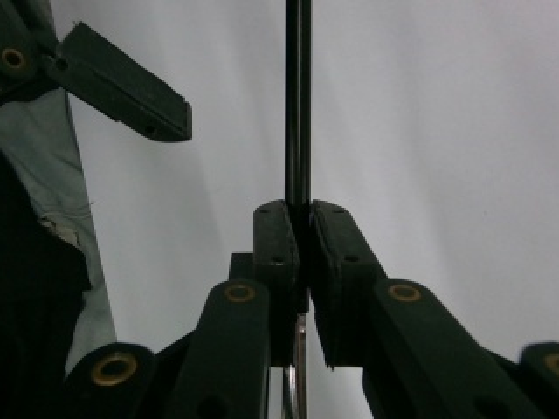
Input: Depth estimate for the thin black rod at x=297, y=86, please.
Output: about 8.5 centimeters
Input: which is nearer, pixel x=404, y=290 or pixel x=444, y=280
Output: pixel x=404, y=290
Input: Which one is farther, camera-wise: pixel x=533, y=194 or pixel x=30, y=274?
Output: pixel x=30, y=274
